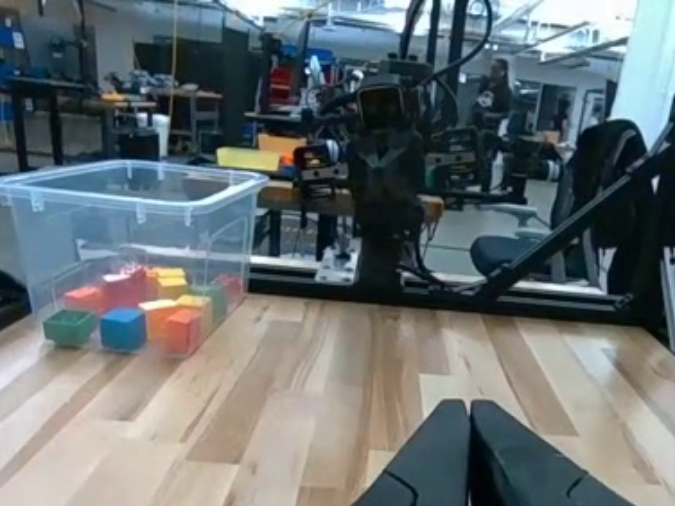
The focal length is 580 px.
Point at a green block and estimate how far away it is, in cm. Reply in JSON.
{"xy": [69, 325], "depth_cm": 53.0}
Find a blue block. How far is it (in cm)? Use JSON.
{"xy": [121, 323], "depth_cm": 52.9}
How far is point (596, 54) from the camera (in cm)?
471.9
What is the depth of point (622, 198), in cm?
72.5
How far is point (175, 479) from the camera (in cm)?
37.8
